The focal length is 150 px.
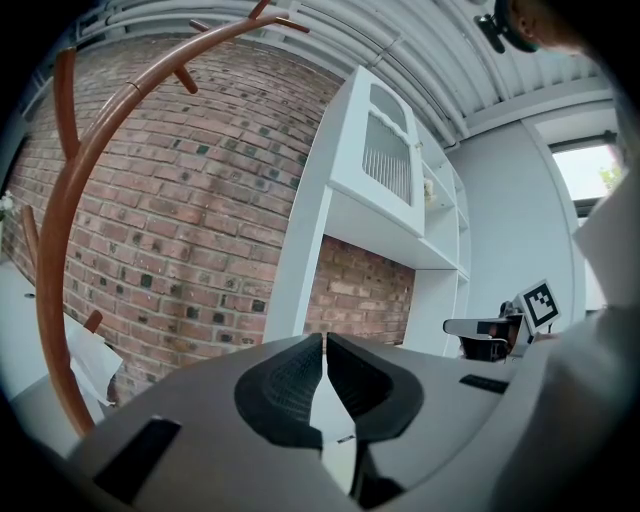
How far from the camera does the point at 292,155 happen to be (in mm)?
546

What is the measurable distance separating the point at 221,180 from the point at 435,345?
1.105m

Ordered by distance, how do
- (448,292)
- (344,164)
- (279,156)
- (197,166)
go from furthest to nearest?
(448,292)
(279,156)
(197,166)
(344,164)

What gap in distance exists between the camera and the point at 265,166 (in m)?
0.497

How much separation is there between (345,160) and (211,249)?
44.7 cm

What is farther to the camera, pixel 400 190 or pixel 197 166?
pixel 197 166

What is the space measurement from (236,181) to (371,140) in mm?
439

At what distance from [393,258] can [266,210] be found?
57.2cm

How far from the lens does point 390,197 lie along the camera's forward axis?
1.002ft

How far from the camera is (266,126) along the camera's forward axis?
49.6cm

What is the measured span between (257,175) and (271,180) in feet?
0.176

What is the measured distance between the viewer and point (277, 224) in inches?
20.19

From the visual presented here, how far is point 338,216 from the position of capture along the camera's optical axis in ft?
1.199

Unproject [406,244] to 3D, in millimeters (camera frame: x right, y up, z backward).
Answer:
(268, 37, -444)

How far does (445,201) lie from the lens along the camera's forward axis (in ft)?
1.980

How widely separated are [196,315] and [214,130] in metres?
0.663

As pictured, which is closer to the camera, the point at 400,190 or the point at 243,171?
the point at 400,190

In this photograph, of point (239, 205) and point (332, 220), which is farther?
point (239, 205)

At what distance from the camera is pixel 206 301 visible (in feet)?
1.293

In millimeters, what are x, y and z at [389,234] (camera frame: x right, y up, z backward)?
(189, 61, -402)

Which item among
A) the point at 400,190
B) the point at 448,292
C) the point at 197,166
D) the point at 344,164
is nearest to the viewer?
the point at 344,164

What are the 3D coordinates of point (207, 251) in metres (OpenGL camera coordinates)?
(-0.356, 0.014, -0.405)

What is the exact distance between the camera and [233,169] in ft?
1.454
